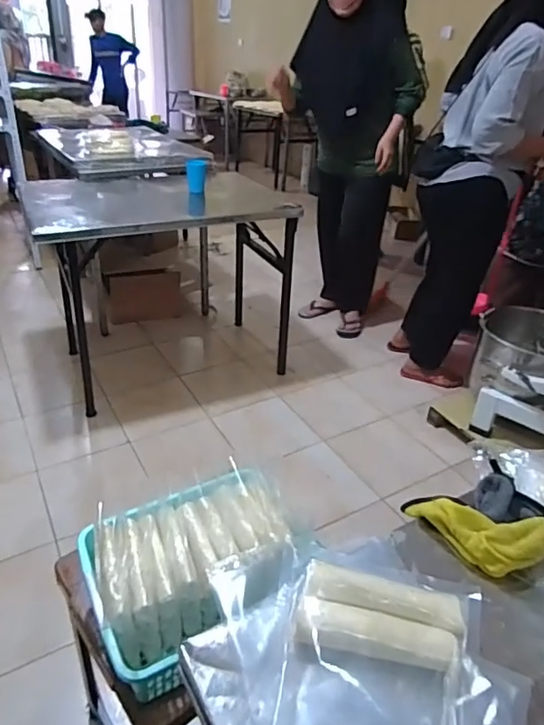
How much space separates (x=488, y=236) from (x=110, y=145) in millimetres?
1539

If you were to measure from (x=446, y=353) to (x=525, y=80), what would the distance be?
3.197 ft

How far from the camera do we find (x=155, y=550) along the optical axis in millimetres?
729

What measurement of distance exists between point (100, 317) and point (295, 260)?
103.6 centimetres

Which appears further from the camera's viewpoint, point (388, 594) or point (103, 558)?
point (103, 558)

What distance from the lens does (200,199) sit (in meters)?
1.87

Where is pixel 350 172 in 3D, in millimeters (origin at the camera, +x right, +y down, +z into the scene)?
(327, -799, 2130)

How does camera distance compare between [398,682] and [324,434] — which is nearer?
[398,682]

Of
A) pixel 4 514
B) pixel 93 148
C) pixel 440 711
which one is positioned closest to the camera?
pixel 440 711

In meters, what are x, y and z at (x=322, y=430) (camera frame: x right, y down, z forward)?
(0.182, 0.244, 1.905)

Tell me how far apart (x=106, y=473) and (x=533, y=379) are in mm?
1333

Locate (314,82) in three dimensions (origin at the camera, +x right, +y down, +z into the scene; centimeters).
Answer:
(17.0, -115.0, 205.7)

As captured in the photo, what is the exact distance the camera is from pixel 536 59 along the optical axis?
4.476 feet

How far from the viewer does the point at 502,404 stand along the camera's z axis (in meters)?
1.69

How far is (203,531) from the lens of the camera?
769mm

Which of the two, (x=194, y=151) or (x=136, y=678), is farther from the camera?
(x=194, y=151)

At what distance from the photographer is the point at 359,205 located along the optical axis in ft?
7.27

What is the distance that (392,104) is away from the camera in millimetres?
1965

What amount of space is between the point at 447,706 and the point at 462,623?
0.245 feet

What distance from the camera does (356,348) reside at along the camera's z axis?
2.27 meters

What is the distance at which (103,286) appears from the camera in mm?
2263

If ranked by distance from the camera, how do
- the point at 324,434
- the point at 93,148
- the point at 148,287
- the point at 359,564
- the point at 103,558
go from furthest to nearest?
the point at 148,287 > the point at 93,148 > the point at 324,434 > the point at 103,558 > the point at 359,564

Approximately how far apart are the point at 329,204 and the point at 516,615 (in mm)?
1977
